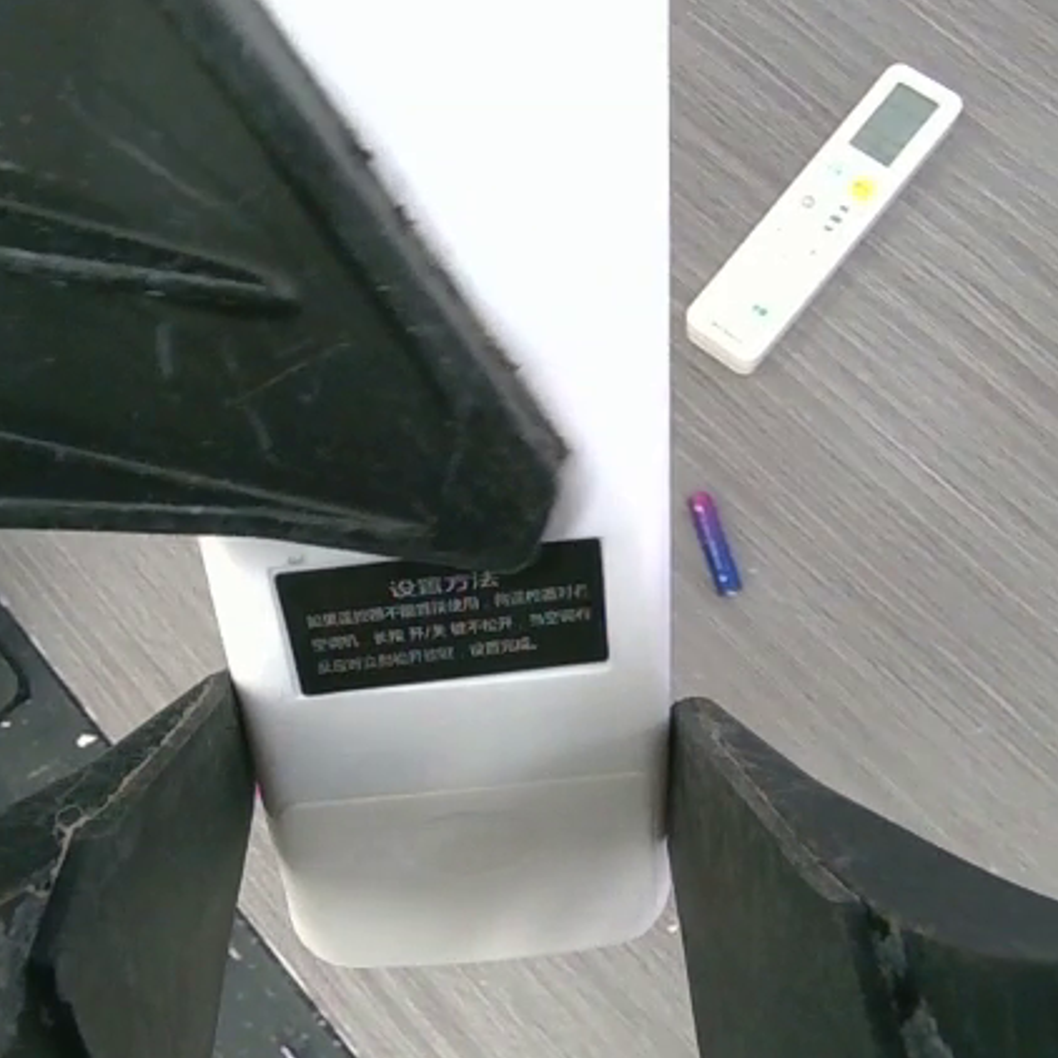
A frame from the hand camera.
How long is the white remote control at (856, 174), measured along its longest visible side (centimeters)?
15.4

In the real world, how wide is the white remote control at (856, 174) (centimeters)?
3.7

How far back from the lens is the purple-blue battery at (700, 500) (centimeters)?
45.0

